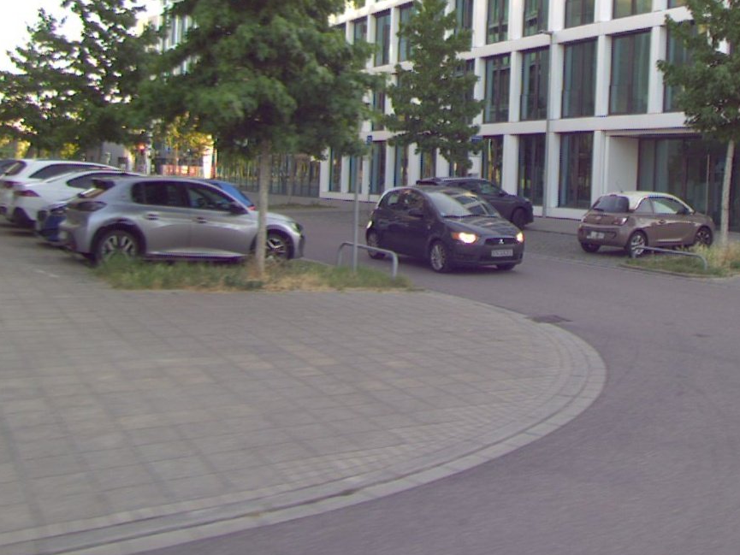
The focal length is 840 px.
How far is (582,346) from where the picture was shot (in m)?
8.32

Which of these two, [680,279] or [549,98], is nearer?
[680,279]

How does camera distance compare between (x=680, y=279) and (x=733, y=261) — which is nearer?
(x=680, y=279)

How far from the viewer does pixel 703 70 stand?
55.3 feet

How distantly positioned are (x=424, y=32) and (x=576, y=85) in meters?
7.66

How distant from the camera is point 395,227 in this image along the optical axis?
16.5 metres

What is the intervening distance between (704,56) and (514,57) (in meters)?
17.6

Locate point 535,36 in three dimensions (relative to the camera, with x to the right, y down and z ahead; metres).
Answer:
(6.81, -9.40, 33.22)

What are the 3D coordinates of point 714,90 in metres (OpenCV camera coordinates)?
(7.39, -3.82, 17.19)

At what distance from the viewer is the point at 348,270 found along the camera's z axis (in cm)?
1300

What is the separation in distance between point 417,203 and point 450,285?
343cm

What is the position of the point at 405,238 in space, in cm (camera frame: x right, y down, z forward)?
(74, -72, 1626)

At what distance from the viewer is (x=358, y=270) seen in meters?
12.9

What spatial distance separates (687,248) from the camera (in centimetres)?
1760

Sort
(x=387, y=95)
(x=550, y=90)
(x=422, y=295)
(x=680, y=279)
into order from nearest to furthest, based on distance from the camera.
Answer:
(x=422, y=295)
(x=680, y=279)
(x=387, y=95)
(x=550, y=90)

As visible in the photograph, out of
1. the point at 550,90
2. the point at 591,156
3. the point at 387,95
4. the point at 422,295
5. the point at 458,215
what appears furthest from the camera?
the point at 550,90

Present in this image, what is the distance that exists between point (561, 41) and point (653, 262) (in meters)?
18.4

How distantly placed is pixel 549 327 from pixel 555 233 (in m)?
14.1

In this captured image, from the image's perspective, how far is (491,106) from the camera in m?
36.6

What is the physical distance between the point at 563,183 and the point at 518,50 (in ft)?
19.8

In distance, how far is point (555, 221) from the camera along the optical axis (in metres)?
26.5

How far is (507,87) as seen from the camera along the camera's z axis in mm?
35031
